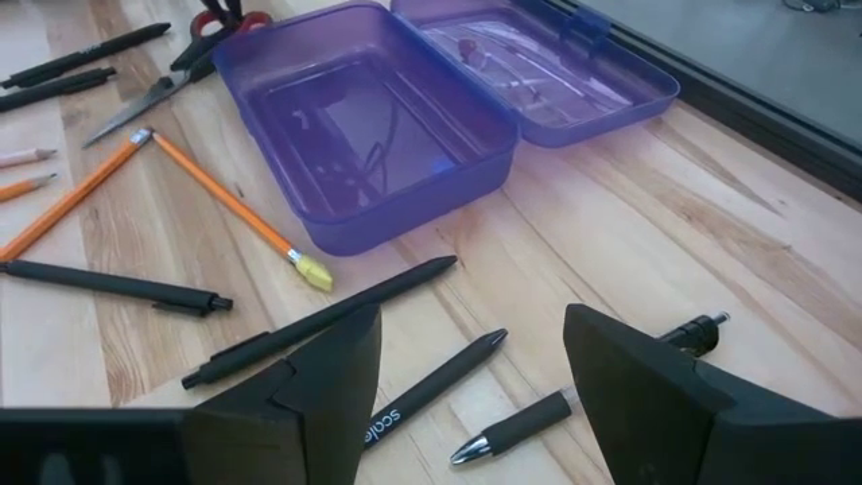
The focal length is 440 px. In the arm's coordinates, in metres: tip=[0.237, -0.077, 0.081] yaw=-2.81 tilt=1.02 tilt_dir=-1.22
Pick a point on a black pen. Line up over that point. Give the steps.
Black pen: pixel (450, 372)
Spot straight below the gripper: (464, 431)
Gap right in the picture ≈ -0.005 m
Gap up in the picture ≈ 0.024 m
Picture right, in the arm's axes = (cos(yaw), sin(yaw)) = (cos(-2.81), sin(-2.81)) = (-0.946, -0.326)
Picture up, in the arm's axes = (-sin(yaw), cos(yaw)) = (0.326, -0.946)
Move = gap right × picture right + gap up × picture up = -0.005 × (-0.946, -0.326) + 0.024 × (0.326, -0.946) = (0.013, -0.021) m
Goal = tip + move = (0.237, -0.077) + (0.013, -0.021) = (0.250, -0.098) m
Distance to move = √(0.013² + (-0.021)²) = 0.025 m
Lined up before moving (within 0.02 m)? 0.025 ≥ 0.02, so no
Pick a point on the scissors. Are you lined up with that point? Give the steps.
Scissors: pixel (193, 66)
Spot straight below the gripper: (464, 431)
Gap right in the picture ≈ -0.214 m
Gap up in the picture ≈ 0.283 m
Picture right, in the arm's axes = (cos(yaw), sin(yaw)) = (cos(-2.81), sin(-2.81)) = (-0.946, -0.326)
Picture up, in the arm's axes = (-sin(yaw), cos(yaw)) = (0.326, -0.946)
Move = gap right × picture right + gap up × picture up = -0.214 × (-0.946, -0.326) + 0.283 × (0.326, -0.946) = (0.295, -0.198) m
Goal = tip + move = (0.237, -0.077) + (0.295, -0.198) = (0.532, -0.275) m
Distance to move = √(0.295² + (-0.198)²) = 0.355 m
Lined up (within 0.02 m)? 0.355 ≥ 0.02, so no
